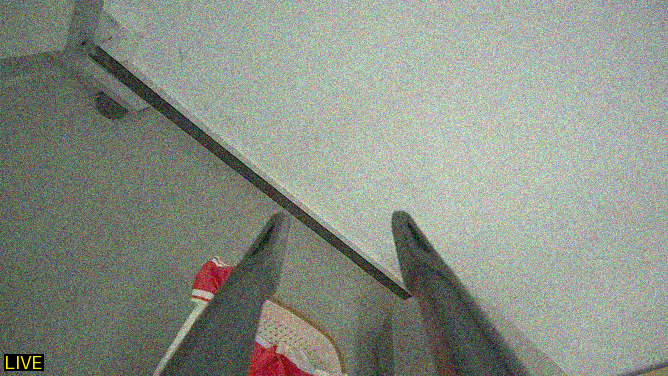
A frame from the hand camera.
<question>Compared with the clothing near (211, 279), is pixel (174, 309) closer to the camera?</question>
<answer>no</answer>
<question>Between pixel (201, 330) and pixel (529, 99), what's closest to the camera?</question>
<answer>pixel (201, 330)</answer>
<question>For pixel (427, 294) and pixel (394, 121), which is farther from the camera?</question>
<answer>pixel (394, 121)</answer>
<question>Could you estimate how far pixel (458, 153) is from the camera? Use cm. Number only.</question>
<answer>68.8</answer>
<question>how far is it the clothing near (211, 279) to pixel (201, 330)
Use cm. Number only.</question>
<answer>34.1</answer>
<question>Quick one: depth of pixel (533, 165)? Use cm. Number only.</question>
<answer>67.7</answer>
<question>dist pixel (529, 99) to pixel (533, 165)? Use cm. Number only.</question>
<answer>18.3</answer>
